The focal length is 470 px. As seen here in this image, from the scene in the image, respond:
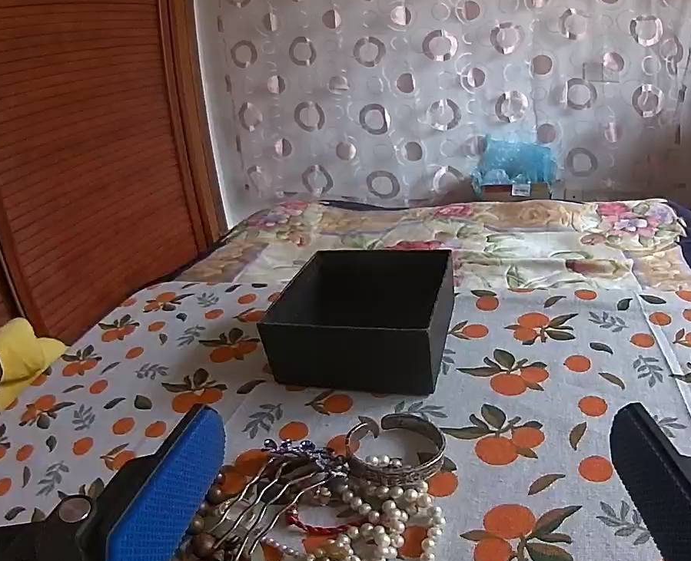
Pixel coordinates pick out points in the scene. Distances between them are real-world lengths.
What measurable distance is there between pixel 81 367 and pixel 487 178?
6.138 ft

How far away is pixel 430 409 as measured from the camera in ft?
1.03

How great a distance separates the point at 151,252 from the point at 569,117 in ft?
5.80

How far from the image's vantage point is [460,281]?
3.538 ft

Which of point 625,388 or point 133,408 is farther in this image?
point 133,408

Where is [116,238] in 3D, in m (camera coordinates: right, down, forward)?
(-0.608, -0.108, 1.143)

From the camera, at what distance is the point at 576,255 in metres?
1.10

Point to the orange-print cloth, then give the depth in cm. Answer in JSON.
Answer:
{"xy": [576, 375], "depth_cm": 31.3}

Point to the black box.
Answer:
(360, 325)

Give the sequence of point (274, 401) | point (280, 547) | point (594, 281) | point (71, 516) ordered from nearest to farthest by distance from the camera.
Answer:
point (71, 516)
point (280, 547)
point (274, 401)
point (594, 281)

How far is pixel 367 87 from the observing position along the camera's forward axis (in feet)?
6.76

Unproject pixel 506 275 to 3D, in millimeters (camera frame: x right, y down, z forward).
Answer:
(377, -11, 1073)

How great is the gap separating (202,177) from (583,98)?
162.6 centimetres

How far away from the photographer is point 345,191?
232.2cm

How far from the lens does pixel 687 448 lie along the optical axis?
0.23 meters

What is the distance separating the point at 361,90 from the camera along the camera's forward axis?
6.801 ft

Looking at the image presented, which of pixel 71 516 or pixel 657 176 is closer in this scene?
pixel 71 516

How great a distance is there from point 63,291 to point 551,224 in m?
1.32

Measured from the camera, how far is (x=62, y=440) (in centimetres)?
33.1
